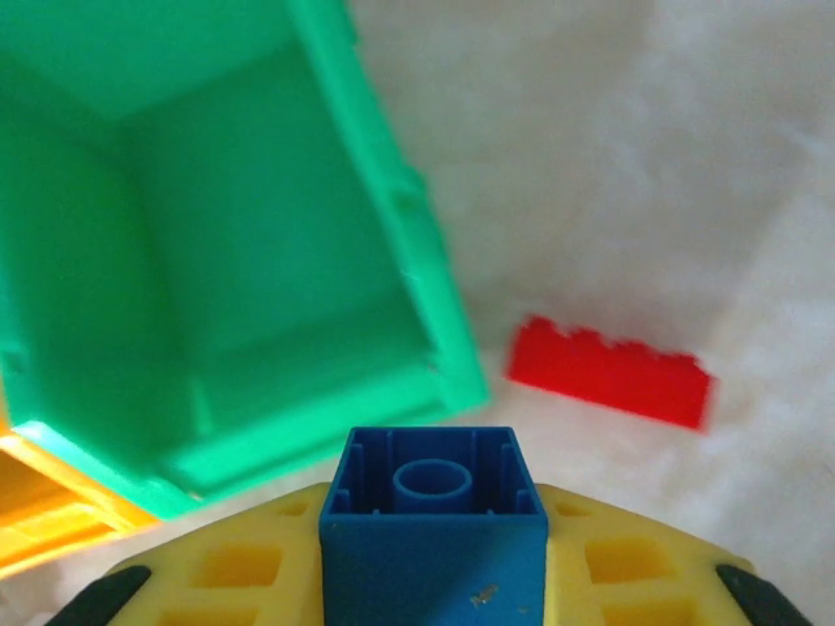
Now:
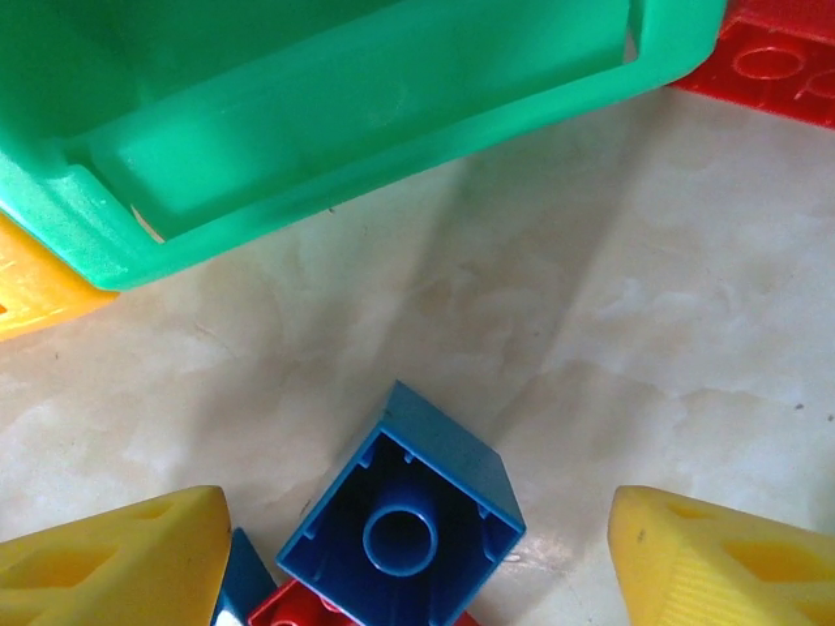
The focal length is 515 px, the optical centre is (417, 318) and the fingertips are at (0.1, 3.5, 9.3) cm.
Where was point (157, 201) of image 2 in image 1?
[195, 483]
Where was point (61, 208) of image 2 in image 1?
[146, 492]
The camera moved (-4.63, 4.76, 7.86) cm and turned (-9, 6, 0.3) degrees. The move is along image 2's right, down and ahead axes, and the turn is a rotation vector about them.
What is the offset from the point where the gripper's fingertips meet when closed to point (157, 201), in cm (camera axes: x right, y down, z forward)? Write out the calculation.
In image 1: (195, 483)
Lens distortion: small
With the camera's turn undone = (195, 483) rotated by (9, -6, -0.3) degrees = (138, 405)
Parallax in y = 405 - 201 = 204 px
Pixels from centre = 405 - 318 = 87 px
Depth = (focal length × move down - pixels from centre × move ahead) / parallax = (515 × 4.76 - 87 × 7.86) / 204 = (2451.4 - 683.82) / 204 = 1767.58 / 204 = 8.7 cm
Right of the camera = (x - centre x) × depth / focal length = (157 - 417) × 8.7 / 515 = -4.4 cm
Down from the camera = (y - centre y) × depth / focal length = (201 - 318) × 8.7 / 515 = -2.0 cm
Offset = (right, down, depth) - fingertips = (-4.4, -2.0, 8.7) - (0.1, 3.5, 9.3) = (-4.5, -5.5, -0.6) cm
Would closing now pinch that exact spot? no
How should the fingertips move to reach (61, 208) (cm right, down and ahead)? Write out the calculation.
In image 1: (146, 492)
Lens distortion: small
With the camera's turn undone = (146, 492) rotated by (9, -6, -0.3) degrees = (87, 415)
Parallax in y = 415 - 208 = 207 px
Pixels from centre = 415 - 318 = 97 px
Depth = (focal length × move down - pixels from centre × move ahead) / parallax = (515 × 4.76 - 97 × 7.86) / 207 = (2451.4 - 762.42) / 207 = 1688.98 / 207 = 8.2 cm
Right of the camera = (x - centre x) × depth / focal length = (61 - 417) × 8.2 / 515 = -5.7 cm
Down from the camera = (y - centre y) × depth / focal length = (208 - 318) × 8.2 / 515 = -1.8 cm
Offset = (right, down, depth) - fingertips = (-5.7, -1.8, 8.2) - (0.1, 3.5, 9.3) = (-5.8, -5.3, -1.1) cm
Would closing now pinch that exact spot? no
